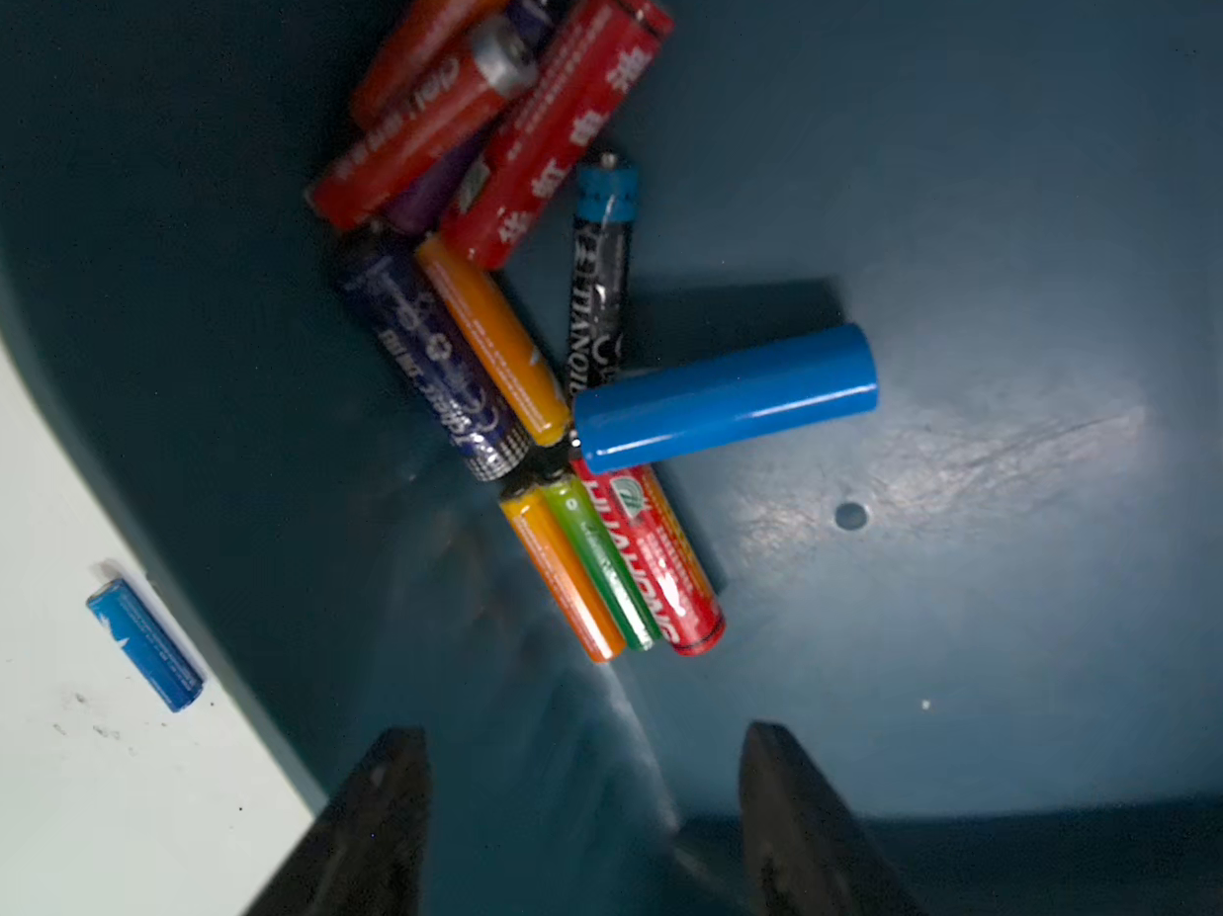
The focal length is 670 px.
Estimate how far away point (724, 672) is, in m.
0.154
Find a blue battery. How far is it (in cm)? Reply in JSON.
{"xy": [115, 602], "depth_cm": 19.7}
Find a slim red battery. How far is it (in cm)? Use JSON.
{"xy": [602, 50], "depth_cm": 9.6}
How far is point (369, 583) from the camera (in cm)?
11.7
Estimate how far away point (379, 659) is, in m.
0.116
